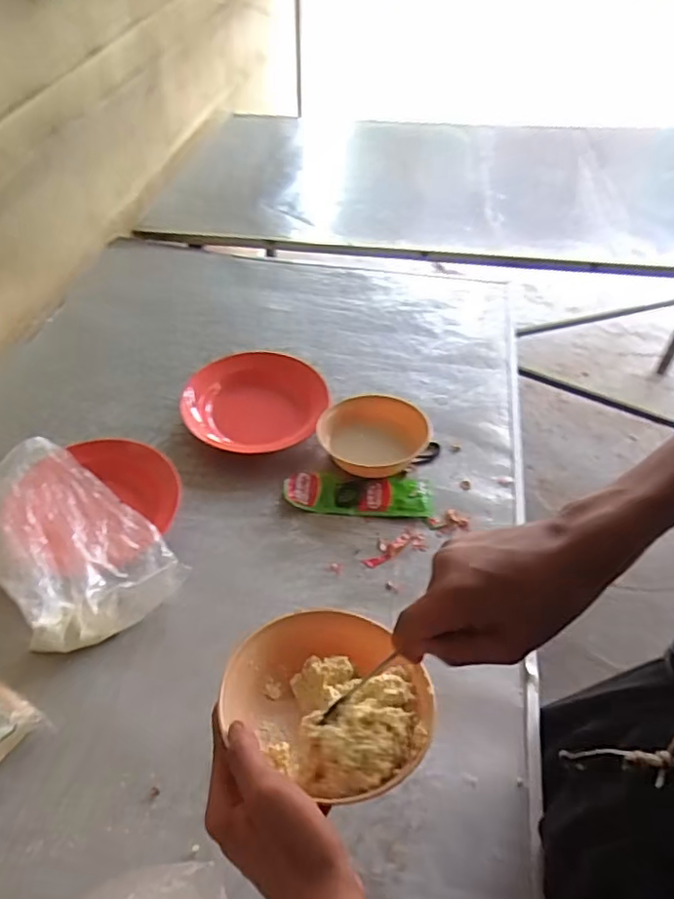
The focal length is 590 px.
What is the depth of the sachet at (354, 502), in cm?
76.3
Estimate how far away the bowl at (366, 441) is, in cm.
79.7
